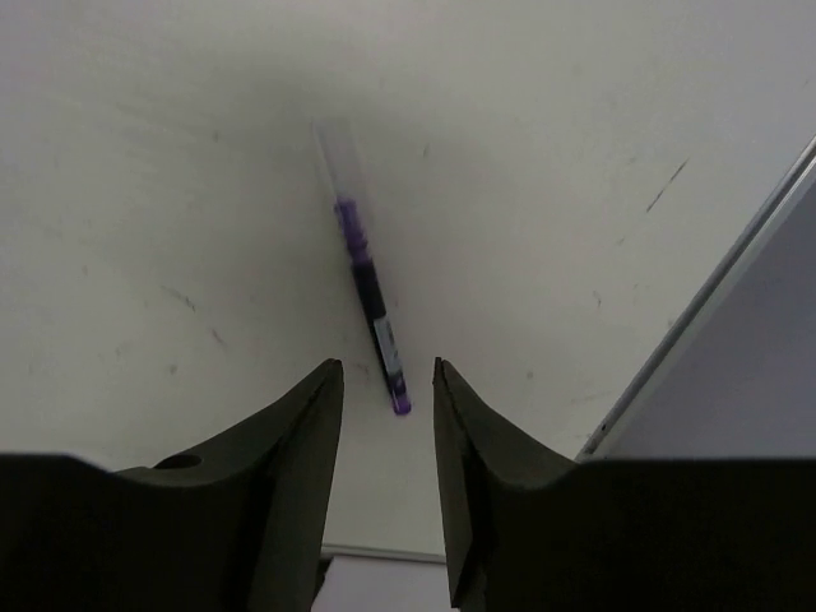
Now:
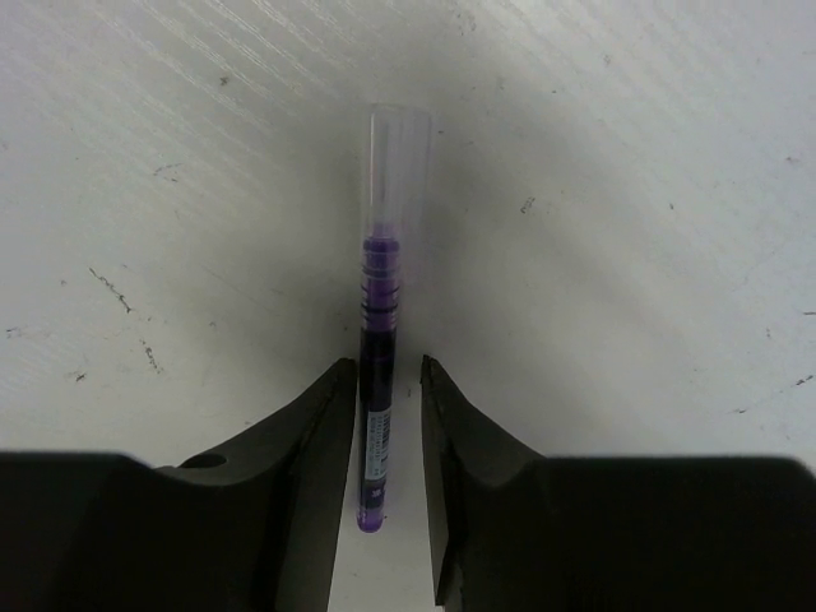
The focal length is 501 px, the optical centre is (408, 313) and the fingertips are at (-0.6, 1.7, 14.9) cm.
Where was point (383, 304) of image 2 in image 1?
[359, 243]
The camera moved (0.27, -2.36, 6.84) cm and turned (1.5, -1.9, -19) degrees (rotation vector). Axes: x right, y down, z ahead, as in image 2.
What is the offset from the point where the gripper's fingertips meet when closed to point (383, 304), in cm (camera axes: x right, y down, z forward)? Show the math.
In image 1: (359, 243)
Lens distortion: small
Without the rotation = (359, 243) rotated by (-1.5, 1.9, 19) degrees = (399, 247)
Shift in y = 247 - 304 = -57 px
Pixels from centre = 247 - 313 = -66 px
Depth = (focal length * move down - pixels from centre * move ahead) / shift = (501 * (-2.36) - (-66) * 6.84) / (-57) = (-1182.36 - (-451.44)) / (-57) = -730.92 / (-57) = 12.8 cm
Right of the camera = (x - centre x) * depth / focal length = (383 - 408) * 12.8 / 501 = -0.6 cm
Down from the camera = (y - centre y) * depth / focal length = (304 - 313) * 12.8 / 501 = -0.2 cm
Offset = (right, down, depth) - fingertips = (-0.6, -0.2, 12.8) - (-0.6, 1.7, 14.9) = (0.0, -1.9, -2.1) cm
Would closing now pinch that exact spot? no
